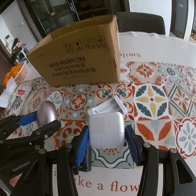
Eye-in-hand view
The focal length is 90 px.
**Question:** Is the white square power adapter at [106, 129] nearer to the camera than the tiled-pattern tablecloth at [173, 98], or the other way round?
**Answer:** white square power adapter

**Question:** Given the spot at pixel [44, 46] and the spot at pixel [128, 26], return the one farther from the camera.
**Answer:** spot at pixel [128, 26]

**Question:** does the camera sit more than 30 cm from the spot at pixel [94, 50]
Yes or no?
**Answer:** No.

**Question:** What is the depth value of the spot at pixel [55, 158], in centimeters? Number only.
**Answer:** 6.2

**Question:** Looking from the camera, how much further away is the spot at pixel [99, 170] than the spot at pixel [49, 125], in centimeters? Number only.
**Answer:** 2.2

